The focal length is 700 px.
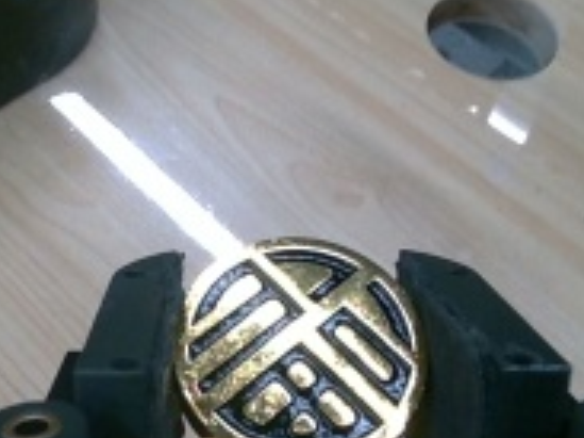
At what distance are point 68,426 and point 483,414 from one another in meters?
0.041

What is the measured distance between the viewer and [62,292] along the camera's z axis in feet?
0.682

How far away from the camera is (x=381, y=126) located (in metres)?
0.252

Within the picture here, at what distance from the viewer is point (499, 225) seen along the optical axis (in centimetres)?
23.3

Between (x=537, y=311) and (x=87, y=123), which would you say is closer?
(x=537, y=311)

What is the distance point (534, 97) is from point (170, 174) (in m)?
0.136

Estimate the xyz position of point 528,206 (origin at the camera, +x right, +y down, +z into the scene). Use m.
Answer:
(0.078, -0.004, 0.238)

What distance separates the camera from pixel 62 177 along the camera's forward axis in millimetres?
231

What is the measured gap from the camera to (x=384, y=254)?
224mm

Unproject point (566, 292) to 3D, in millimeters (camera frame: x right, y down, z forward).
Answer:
(84, 23, 222)

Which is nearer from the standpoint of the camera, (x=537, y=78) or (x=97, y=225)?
(x=97, y=225)

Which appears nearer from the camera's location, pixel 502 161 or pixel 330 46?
pixel 502 161

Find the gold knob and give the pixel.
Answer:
[298, 362]

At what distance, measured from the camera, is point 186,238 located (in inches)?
8.73

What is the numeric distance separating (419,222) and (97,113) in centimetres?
11.9

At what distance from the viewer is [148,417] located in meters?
0.068

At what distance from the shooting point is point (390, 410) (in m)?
0.081

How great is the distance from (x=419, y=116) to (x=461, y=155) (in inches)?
0.82
